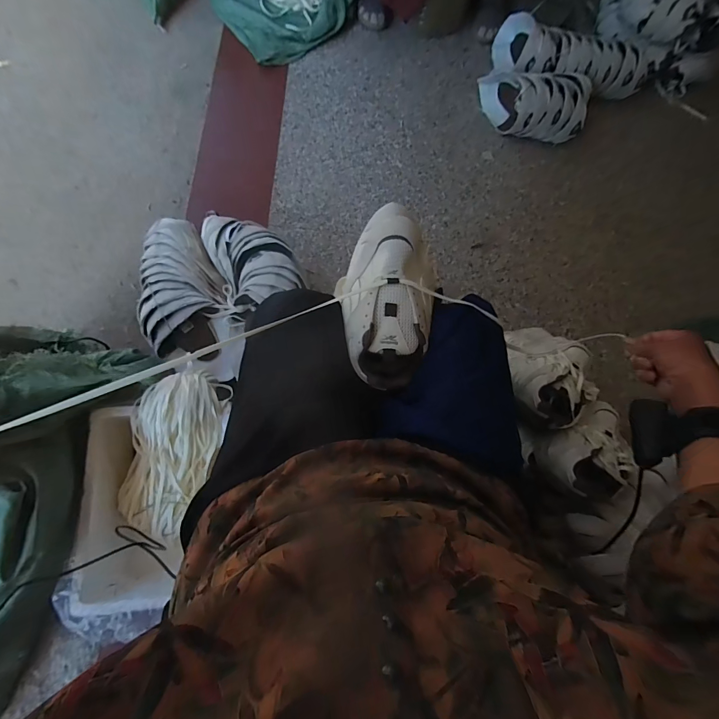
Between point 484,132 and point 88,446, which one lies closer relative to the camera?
point 88,446

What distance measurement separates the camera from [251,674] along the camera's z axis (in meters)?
0.193

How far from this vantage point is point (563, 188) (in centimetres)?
111.6

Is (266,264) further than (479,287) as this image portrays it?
No

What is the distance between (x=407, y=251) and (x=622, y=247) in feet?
3.129

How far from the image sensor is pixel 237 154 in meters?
1.039

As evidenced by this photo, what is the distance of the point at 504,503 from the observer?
385 millimetres

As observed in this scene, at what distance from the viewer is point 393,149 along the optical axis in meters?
1.079

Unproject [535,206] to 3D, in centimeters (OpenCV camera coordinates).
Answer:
(53.1, -46.4, 108.1)

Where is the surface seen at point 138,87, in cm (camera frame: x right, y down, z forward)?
(-68.6, -84.4, 110.7)

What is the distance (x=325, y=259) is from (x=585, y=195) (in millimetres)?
867

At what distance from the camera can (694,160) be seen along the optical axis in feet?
3.840

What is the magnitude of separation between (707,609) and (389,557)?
213mm

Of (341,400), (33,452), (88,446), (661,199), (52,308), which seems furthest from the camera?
(661,199)

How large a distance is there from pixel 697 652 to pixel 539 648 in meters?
0.119

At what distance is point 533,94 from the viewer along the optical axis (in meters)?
1.022

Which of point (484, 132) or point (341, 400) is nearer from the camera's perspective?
point (341, 400)

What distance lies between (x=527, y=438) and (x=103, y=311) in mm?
1055

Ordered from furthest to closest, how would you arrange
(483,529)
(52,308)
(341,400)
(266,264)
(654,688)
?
(52,308)
(266,264)
(341,400)
(483,529)
(654,688)

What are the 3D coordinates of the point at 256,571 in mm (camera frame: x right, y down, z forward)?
(-66, 136, 229)

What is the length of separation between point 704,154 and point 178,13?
1787 millimetres

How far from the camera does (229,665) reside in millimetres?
195

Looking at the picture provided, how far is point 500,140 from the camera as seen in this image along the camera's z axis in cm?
114.0
